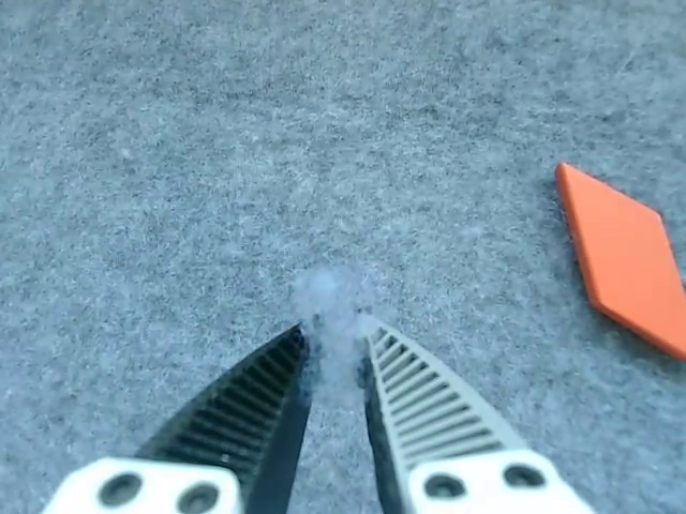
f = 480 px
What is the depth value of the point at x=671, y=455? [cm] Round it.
Approx. 15 centimetres
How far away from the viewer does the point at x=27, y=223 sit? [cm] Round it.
Approx. 21 centimetres
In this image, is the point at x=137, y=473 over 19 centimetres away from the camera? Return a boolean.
False
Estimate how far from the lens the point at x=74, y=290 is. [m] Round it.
Approx. 0.20 metres
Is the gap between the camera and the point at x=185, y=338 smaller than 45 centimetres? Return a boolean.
True
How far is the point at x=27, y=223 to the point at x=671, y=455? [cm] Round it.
Approx. 25 centimetres
